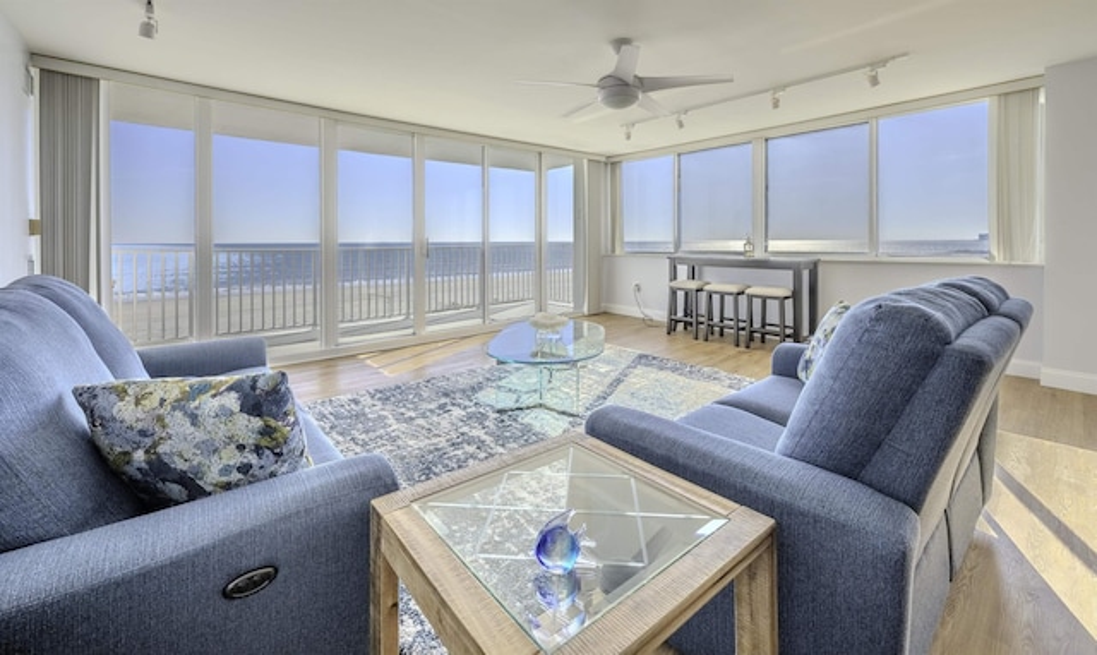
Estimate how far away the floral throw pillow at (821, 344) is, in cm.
216.4
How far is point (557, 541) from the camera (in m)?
0.921
